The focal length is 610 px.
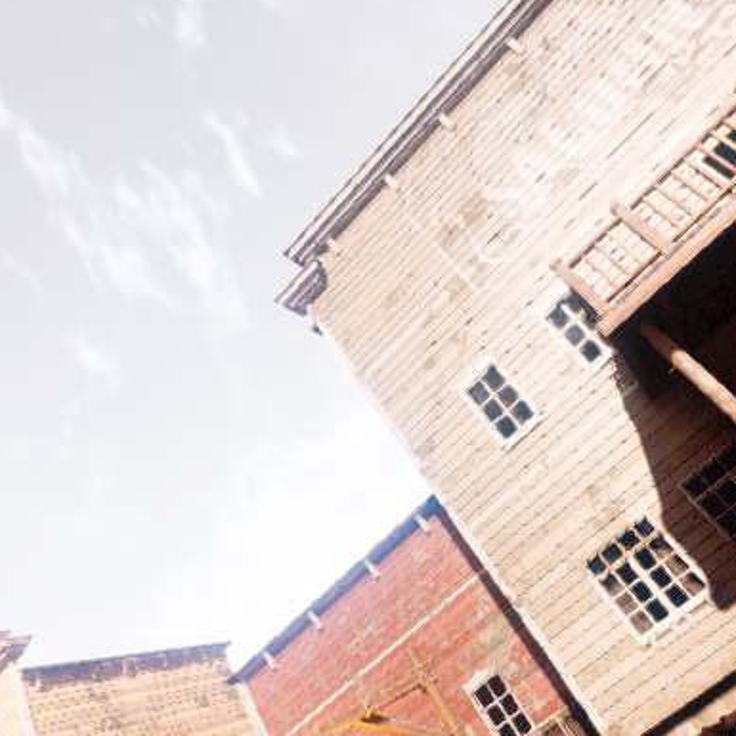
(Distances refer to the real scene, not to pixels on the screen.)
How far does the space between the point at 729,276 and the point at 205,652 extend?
22941mm

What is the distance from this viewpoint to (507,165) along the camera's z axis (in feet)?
41.1

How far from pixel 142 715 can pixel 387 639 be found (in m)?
10.9

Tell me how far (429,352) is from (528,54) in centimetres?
649

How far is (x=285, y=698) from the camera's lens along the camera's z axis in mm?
15183

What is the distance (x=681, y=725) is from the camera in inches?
318

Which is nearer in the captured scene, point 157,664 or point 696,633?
point 696,633

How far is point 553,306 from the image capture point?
36.3 ft

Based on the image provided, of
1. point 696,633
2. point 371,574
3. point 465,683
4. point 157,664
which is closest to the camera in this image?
point 696,633

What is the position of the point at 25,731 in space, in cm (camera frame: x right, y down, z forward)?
(-955, 1029, 1727)

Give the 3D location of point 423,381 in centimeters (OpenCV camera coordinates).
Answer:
(116, 31, 1214)

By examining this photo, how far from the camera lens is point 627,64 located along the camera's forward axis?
1167 centimetres

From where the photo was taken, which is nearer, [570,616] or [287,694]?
[570,616]

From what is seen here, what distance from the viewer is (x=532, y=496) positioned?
10.2 metres

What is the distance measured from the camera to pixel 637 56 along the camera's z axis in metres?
11.6

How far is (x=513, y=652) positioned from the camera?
1235cm

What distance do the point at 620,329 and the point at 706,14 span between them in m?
7.71

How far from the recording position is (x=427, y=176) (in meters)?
13.6

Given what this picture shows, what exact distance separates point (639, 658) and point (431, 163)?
34.5ft

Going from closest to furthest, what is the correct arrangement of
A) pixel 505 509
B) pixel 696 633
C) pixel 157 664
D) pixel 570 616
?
pixel 696 633 < pixel 570 616 < pixel 505 509 < pixel 157 664

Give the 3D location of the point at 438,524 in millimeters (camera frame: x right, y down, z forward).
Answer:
(1737, 3777, 14198)

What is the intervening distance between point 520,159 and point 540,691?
10833 millimetres

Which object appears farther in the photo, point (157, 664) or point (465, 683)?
point (157, 664)
